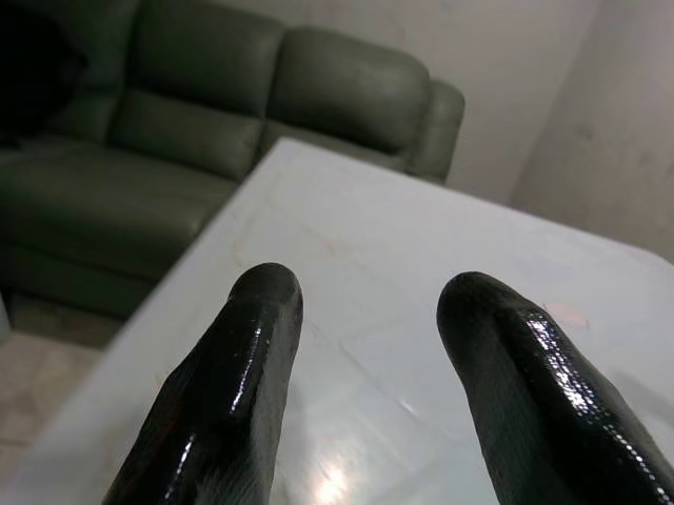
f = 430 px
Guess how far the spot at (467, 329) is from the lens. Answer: I'd say 8.9 cm.
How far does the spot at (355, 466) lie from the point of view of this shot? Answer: 23.0 cm or so.
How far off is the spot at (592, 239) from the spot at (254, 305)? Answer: Around 94.9 cm.
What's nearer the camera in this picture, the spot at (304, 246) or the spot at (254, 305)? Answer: Going with the spot at (254, 305).
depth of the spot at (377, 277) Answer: 42.4 cm from the camera.
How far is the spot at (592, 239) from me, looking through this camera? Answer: Maybe 86.4 cm.
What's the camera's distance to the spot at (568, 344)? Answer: Estimated at 7.1 cm.
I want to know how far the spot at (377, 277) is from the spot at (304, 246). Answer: Just about 8.0 cm.
